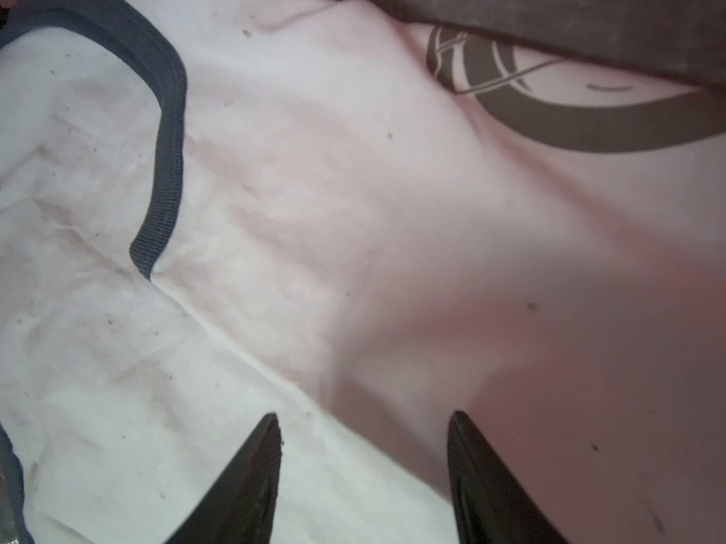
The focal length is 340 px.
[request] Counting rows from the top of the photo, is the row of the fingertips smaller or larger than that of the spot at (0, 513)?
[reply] Smaller
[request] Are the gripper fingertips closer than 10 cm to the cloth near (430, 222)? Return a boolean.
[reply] True
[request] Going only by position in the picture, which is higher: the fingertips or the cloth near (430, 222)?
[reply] The cloth near (430, 222)
